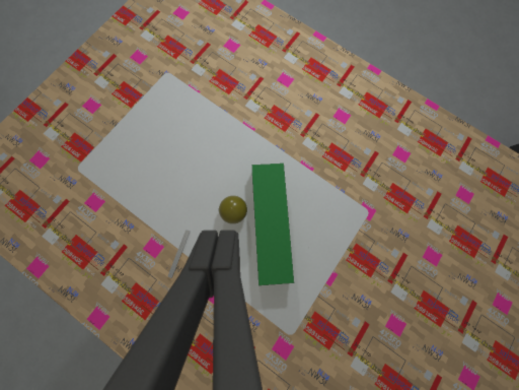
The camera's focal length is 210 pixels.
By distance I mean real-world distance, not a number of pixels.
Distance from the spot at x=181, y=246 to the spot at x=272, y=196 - 20.9 cm
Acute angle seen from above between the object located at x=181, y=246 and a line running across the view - 72 deg
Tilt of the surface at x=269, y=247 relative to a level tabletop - 0 deg
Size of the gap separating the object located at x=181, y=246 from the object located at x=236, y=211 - 7.4 cm
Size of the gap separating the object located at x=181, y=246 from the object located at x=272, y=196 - 13.5 cm
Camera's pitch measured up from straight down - 10 deg
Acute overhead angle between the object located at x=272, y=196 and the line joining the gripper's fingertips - 87 deg
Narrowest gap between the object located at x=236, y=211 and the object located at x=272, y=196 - 1.4 cm
